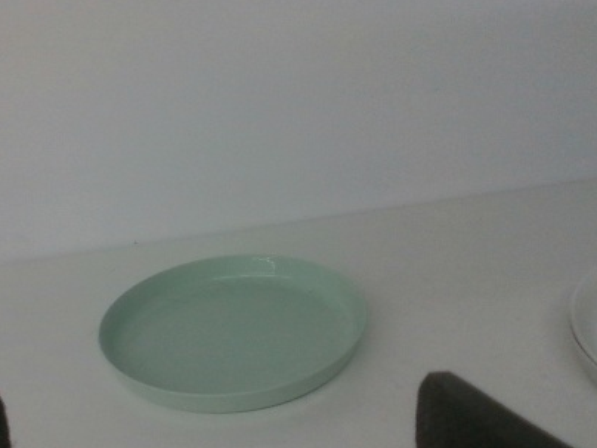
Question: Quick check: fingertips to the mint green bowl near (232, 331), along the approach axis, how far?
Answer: 315mm from the fingertips.

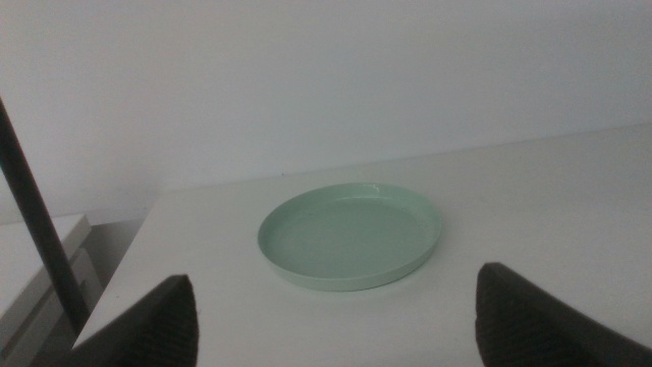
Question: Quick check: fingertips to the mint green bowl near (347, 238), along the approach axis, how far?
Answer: 310mm from the fingertips.

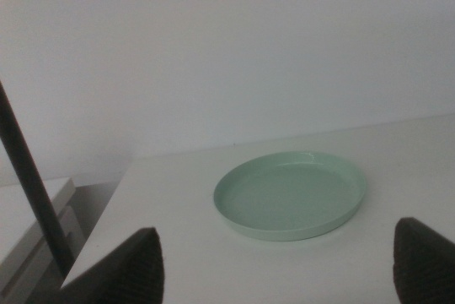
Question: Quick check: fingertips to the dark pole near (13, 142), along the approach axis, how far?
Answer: 252mm from the fingertips.

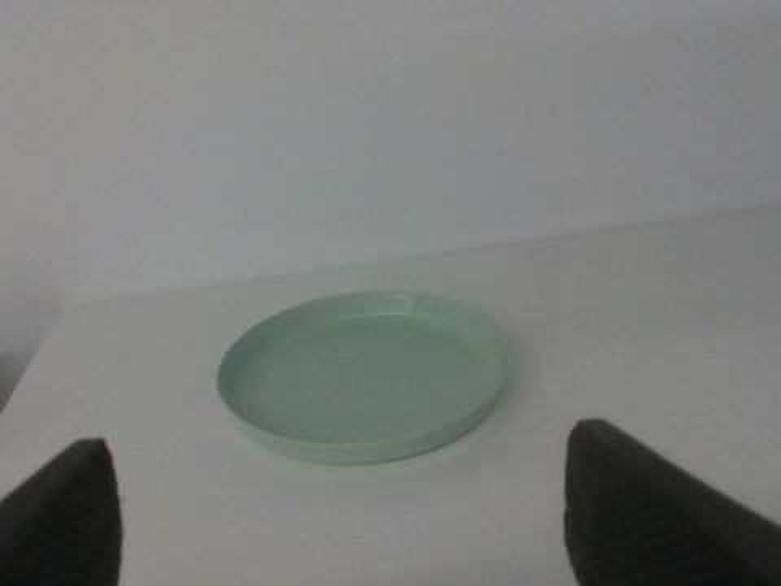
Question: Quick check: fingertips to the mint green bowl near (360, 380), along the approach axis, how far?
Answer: 309mm from the fingertips.

